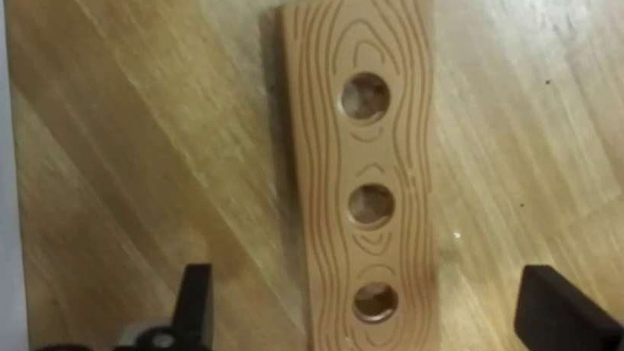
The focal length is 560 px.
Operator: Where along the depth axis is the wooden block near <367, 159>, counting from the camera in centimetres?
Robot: around 15.2 centimeters
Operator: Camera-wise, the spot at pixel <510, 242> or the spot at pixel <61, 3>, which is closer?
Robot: the spot at pixel <61, 3>
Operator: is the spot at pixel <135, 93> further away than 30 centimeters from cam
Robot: no
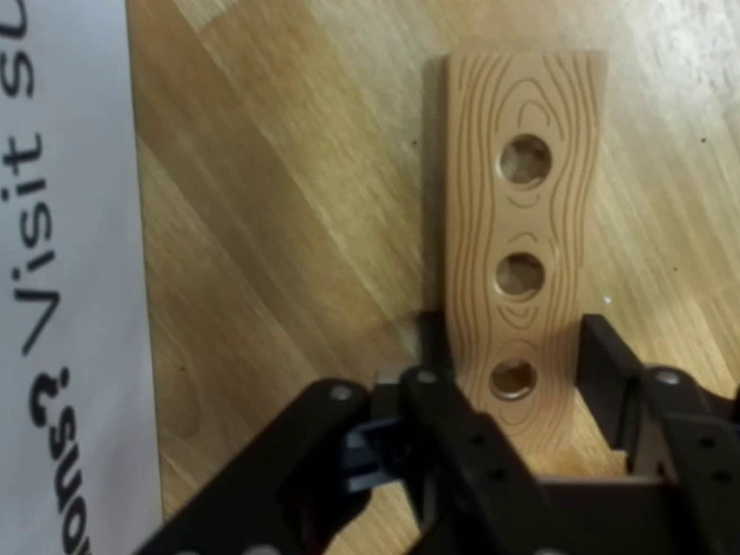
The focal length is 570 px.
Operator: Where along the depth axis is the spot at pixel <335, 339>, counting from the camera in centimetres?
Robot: around 16.7 centimeters
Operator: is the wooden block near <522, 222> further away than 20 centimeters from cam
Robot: no
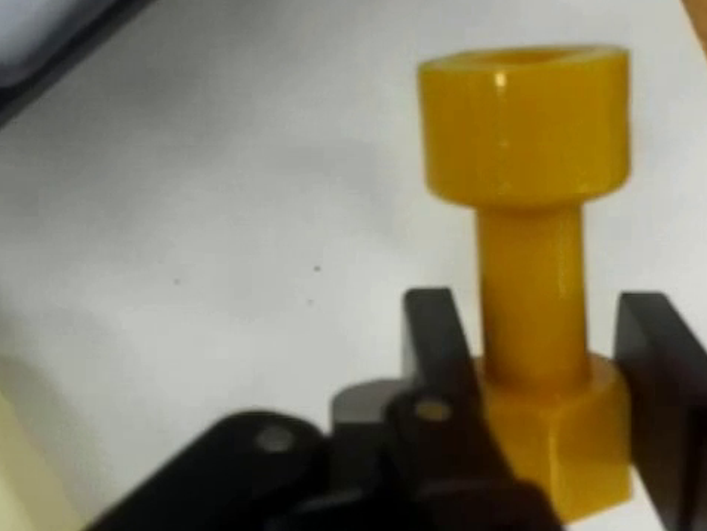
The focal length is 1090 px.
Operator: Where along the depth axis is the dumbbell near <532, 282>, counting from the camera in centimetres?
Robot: around 15.5 centimeters
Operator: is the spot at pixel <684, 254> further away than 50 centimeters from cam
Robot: no
